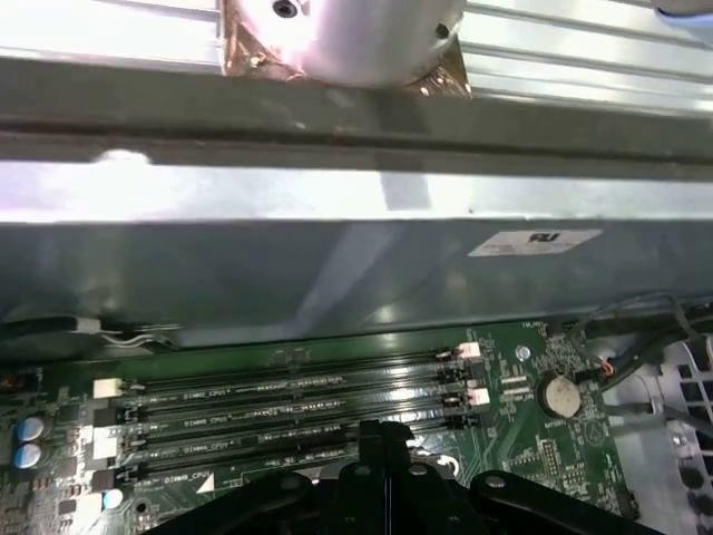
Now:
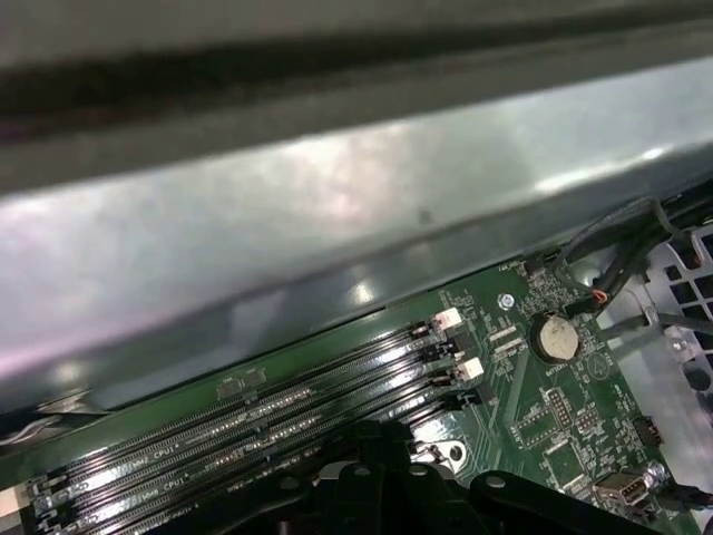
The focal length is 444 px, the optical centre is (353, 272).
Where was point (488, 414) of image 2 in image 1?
[485, 443]
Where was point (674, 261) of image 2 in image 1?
[688, 361]
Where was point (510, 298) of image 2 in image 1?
[527, 351]
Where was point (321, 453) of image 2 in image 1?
[339, 431]
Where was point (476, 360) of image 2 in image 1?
[485, 391]
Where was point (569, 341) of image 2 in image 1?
[572, 402]
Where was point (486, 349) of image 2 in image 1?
[496, 388]
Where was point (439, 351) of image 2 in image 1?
[455, 375]
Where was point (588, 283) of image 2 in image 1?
[603, 359]
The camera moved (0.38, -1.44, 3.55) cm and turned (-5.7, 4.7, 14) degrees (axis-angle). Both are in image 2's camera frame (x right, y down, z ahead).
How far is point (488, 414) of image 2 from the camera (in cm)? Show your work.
In image 1: (485, 443)
Lens distortion: small
With the camera's turn undone = (485, 443) rotated by (5.7, -4.7, -14) degrees = (473, 361)
Disparity in y = 361 − 414 = -53 px
Pixels from centre = 361 − 272 = 89 px
Depth = (focal length × move down − pixels from centre × move ahead) / disparity = (444 × (-1.44) − 89 × 3.55) / (-53) = (-639.36 − 315.95) / (-53) = -955.31 / (-53) = 18.0 cm
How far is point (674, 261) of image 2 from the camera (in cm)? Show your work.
In image 1: (688, 361)
Lens distortion: small
With the camera's turn undone = (688, 361) rotated by (5.7, -4.7, -14) degrees = (638, 239)
Disparity in x = 638 − 674 = -36 px
Pixels from centre = 638 − 353 = 285 px
Depth = (focal length × move right − pixels from centre × move ahead) / disparity = (444 × 0.38 − 285 × 3.55) / (-36) = (168.72 − 1011.75) / (-36) = -843.03 / (-36) = 23.4 cm
